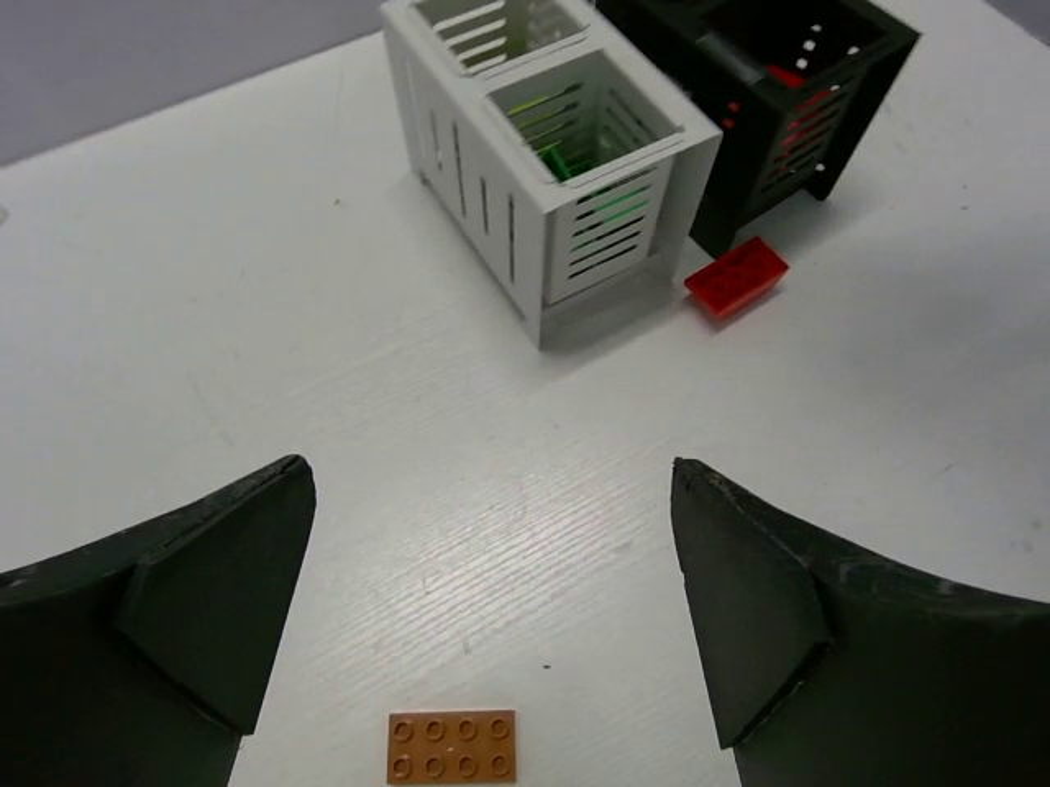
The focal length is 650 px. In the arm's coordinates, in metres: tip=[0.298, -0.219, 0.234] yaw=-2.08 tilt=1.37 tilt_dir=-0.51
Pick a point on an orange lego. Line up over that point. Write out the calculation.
Orange lego: at (450, 746)
Where the gripper would land: (501, 623)
Offset right in the picture ≈ -0.024 m
Offset up in the picture ≈ -0.059 m
Picture right, in the arm's axes = (cos(yaw), sin(yaw)) = (cos(-2.08), sin(-2.08)) = (-0.487, -0.873)
Picture up, in the arm's axes = (-sin(yaw), cos(yaw)) = (0.873, -0.487)
Move = offset right · picture right + offset up · picture up = -0.024 · (-0.487, -0.873) + (-0.059) · (0.873, -0.487) = (-0.040, 0.050) m
Goal = tip + move = (0.298, -0.219) + (-0.040, 0.050) = (0.258, -0.169) m
Distance to move = √((-0.040)² + 0.050²) = 0.064 m
Lined up to begin with (within 0.02 m)? 0.064 ≥ 0.02, so no
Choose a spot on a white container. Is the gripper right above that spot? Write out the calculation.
White container: at (563, 151)
Where the gripper would land: (501, 623)
Offset right in the picture ≈ 0.038 m
Offset up in the picture ≈ 0.274 m
Picture right, in the arm's axes = (cos(yaw), sin(yaw)) = (cos(-2.08), sin(-2.08)) = (-0.487, -0.873)
Picture up, in the arm's axes = (-sin(yaw), cos(yaw)) = (0.873, -0.487)
Move = offset right · picture right + offset up · picture up = 0.038 · (-0.487, -0.873) + 0.274 · (0.873, -0.487) = (0.221, -0.167) m
Goal = tip + move = (0.298, -0.219) + (0.221, -0.167) = (0.519, -0.386) m
Distance to move = √(0.221² + (-0.167)²) = 0.277 m
Lined up (within 0.02 m)? 0.277 ≥ 0.02, so no
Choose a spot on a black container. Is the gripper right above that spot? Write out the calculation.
Black container: at (781, 107)
Where the gripper would land: (501, 623)
Offset right in the picture ≈ 0.146 m
Offset up in the picture ≈ 0.237 m
Picture right, in the arm's axes = (cos(yaw), sin(yaw)) = (cos(-2.08), sin(-2.08)) = (-0.487, -0.873)
Picture up, in the arm's axes = (-sin(yaw), cos(yaw)) = (0.873, -0.487)
Move = offset right · picture right + offset up · picture up = 0.146 · (-0.487, -0.873) + 0.237 · (0.873, -0.487) = (0.136, -0.243) m
Goal = tip + move = (0.298, -0.219) + (0.136, -0.243) = (0.434, -0.462) m
Distance to move = √(0.136² + (-0.243)²) = 0.278 m
Lined up (within 0.02 m)? 0.278 ≥ 0.02, so no
